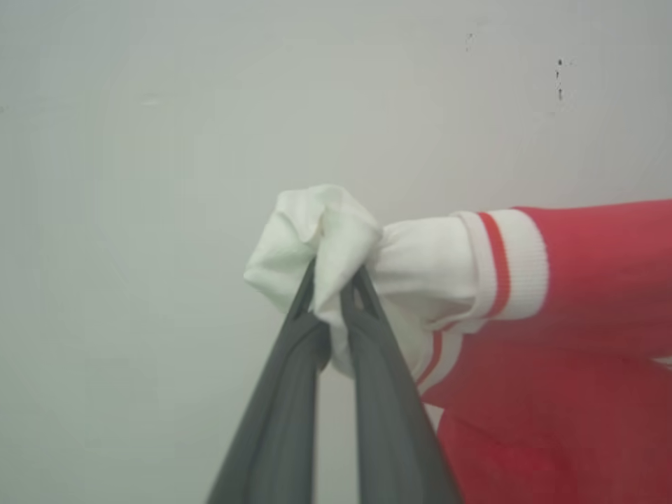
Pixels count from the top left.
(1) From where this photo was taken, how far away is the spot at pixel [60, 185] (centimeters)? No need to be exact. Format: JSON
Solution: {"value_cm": 34}
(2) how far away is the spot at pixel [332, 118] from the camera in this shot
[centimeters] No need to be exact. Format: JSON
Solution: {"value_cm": 32}
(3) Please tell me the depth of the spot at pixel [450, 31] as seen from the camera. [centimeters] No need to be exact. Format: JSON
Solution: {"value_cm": 30}
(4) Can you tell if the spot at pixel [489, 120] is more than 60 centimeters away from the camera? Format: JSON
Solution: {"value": false}
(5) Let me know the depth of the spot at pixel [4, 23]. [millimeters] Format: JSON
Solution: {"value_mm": 288}
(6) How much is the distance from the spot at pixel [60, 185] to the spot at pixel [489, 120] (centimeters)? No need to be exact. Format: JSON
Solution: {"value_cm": 43}
